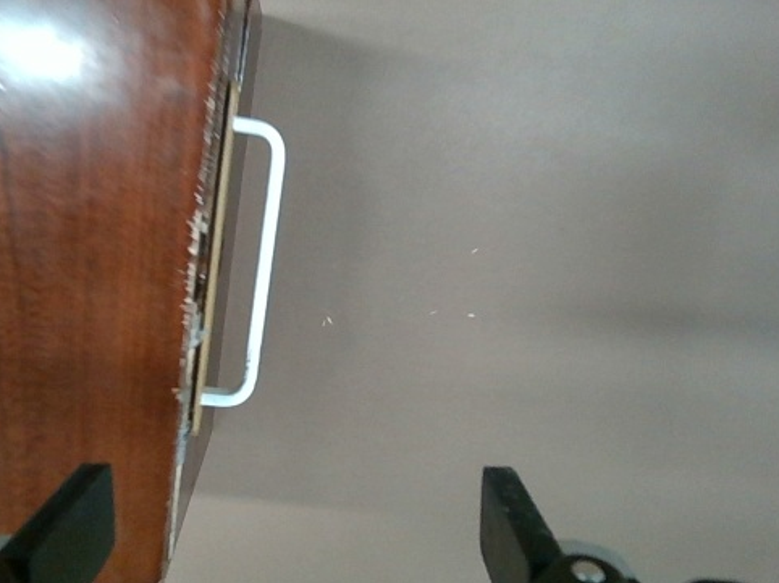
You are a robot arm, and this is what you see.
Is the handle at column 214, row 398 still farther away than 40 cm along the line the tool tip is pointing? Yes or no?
No.
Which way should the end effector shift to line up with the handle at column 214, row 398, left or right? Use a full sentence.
The handle at column 214, row 398 lies to the gripper's left.
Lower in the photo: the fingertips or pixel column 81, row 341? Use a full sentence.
In the photo, the fingertips appear lower than pixel column 81, row 341.
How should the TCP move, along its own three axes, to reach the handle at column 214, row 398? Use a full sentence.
Move 6.2 cm to the left, 3.5 cm down and 20.2 cm forward.
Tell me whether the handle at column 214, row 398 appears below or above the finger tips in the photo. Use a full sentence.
In the photo, the handle at column 214, row 398 is above the finger tips.
